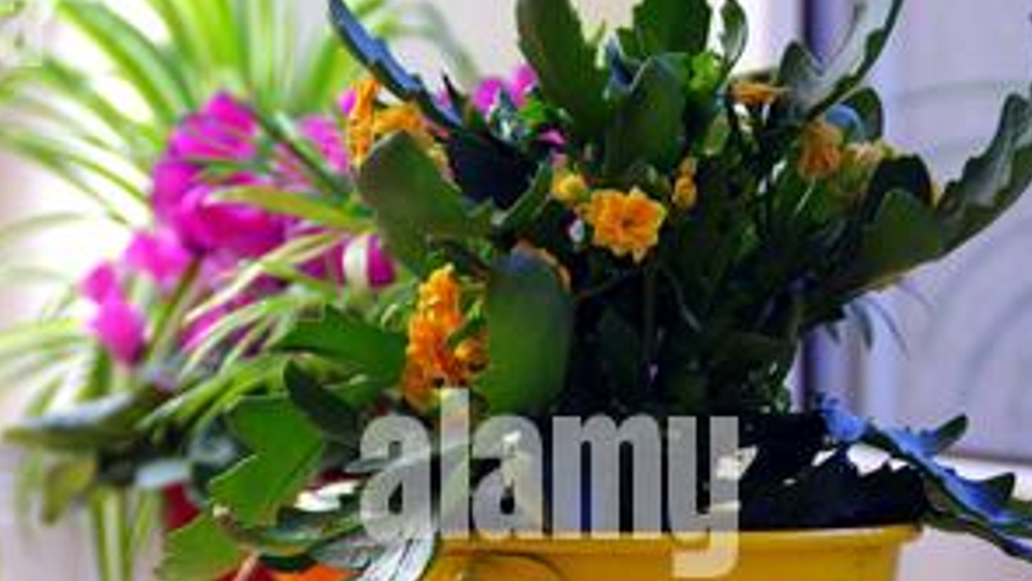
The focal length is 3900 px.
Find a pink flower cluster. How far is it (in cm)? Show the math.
Location: (215, 225)
Endpoints: (92, 327), (334, 124)
Size in the image = sqrt((334 - 92)**2 + (327 - 124)**2) = 316 px
Physical size ~ 11.3 cm
Depth = focal length * physical size / size in the image = 3900 * 11.3 / 316 = 139.5 cm
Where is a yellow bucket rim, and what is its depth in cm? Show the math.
Location: (690, 544)
Endpoints: (446, 547), (918, 537)
Size in the image = sqrt((918 - 446)**2 + (547 - 537)**2) = 472 px
Physical size ~ 12.8 cm
Depth = focal length * physical size / size in the image = 3900 * 12.8 / 472 = 105.8 cm
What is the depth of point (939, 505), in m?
1.06
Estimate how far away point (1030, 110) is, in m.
1.04
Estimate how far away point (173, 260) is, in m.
1.43
